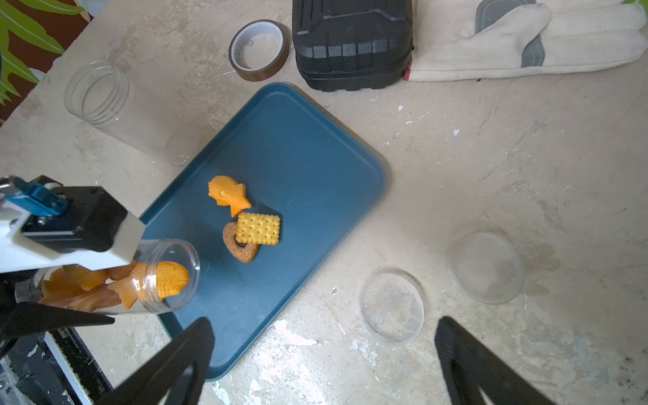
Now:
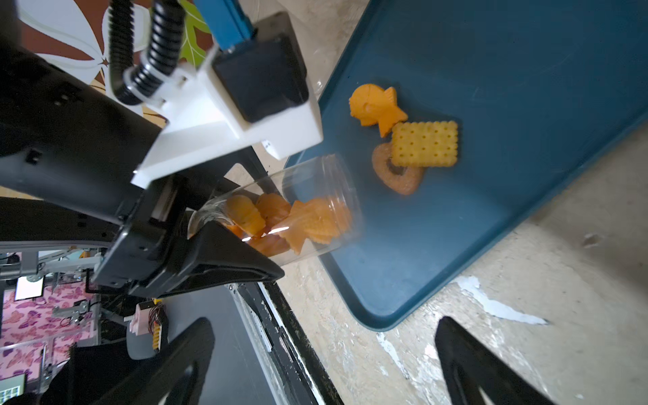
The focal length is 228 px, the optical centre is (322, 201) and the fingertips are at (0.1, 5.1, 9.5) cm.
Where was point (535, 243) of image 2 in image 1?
[313, 294]
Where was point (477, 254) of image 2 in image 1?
[285, 303]
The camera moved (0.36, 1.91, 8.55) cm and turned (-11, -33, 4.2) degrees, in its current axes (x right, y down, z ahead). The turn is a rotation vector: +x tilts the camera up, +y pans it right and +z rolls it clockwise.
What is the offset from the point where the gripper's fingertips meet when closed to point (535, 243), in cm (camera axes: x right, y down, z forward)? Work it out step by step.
Match in image 1: (313, 294)
Lens distortion: small
Without the rotation = (313, 294) rotated by (11, 33, -4.2) degrees = (460, 251)
Shift in x = 460 − 535 = -75 px
Pixels from centre = 460 − 322 = 138 px
Depth = (focal length × move right − pixels from centre × move ahead) ÷ shift = (228 × 0.36 − 138 × 8.55) ÷ (-75) = (82.08 − 1179.9) ÷ (-75) = -1097.82 ÷ (-75) = 14.6 cm
Right of the camera ≈ 13.7 cm
Down from the camera ≈ 2.5 cm
From the fingertips = (right, down, depth) − fingertips = (13.7, 2.5, 14.6) − (0.1, 5.1, 9.5) = (13.6, -2.6, 5.1) cm
Between the fingers? no
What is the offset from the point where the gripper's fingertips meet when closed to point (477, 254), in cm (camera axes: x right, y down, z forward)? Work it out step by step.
Match in image 1: (285, 303)
Lens distortion: small
Without the rotation = (285, 303) rotated by (11, 33, -4.2) degrees = (427, 257)
Shift in x = 427 − 477 = -50 px
Pixels from centre = 427 − 322 = 105 px
Depth = (focal length × move right − pixels from centre × move ahead) ÷ shift = (228 × 0.36 − 105 × 8.55) ÷ (-50) = (82.08 − 897.75) ÷ (-50) = -815.67 ÷ (-50) = 16.3 cm
Right of the camera ≈ 11.1 cm
Down from the camera ≈ 3.5 cm
From the fingertips = (right, down, depth) − fingertips = (11.1, 3.5, 16.3) − (0.1, 5.1, 9.5) = (11.0, -1.6, 6.8) cm
Between the fingers? no
